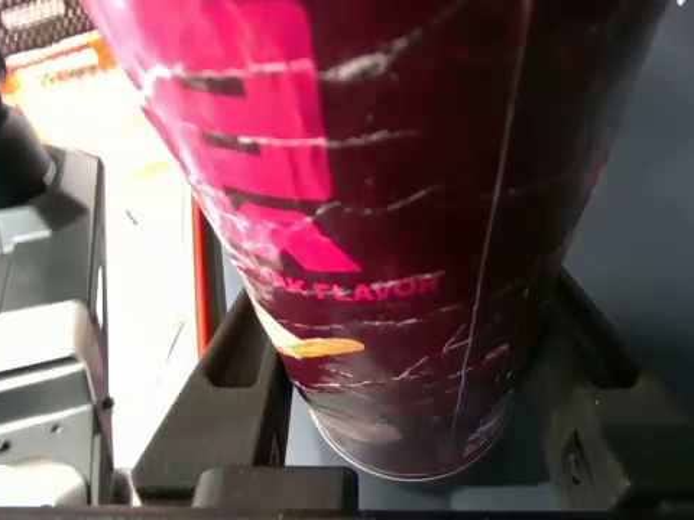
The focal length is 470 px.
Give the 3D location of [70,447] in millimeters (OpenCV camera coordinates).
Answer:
(-191, 130, 336)

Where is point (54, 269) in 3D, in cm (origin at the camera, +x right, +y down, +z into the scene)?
(-24.6, 0.8, 41.1)

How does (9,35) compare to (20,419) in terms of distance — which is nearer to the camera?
(20,419)

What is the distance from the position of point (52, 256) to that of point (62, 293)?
0.043 meters

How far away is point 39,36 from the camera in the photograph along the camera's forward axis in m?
0.610

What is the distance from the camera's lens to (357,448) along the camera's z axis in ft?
0.366

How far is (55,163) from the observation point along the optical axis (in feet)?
1.540

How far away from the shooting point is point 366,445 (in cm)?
10.7

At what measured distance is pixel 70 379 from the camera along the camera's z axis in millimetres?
357

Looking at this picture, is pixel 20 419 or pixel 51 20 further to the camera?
pixel 51 20

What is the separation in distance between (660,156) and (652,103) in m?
0.042

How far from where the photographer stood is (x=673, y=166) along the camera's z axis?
0.697 feet

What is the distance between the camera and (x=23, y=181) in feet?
1.399

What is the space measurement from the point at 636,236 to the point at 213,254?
186 mm

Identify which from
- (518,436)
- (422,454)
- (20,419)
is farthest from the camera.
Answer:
(20,419)

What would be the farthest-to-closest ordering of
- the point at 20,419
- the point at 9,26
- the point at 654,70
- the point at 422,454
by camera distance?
the point at 9,26 > the point at 20,419 > the point at 654,70 > the point at 422,454

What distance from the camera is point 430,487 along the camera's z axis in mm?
156

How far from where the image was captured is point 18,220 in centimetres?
42.4

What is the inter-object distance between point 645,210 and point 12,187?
47.3cm

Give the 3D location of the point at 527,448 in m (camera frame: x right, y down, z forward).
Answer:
(0.062, 0.065, 0.158)

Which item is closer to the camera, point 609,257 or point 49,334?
point 609,257
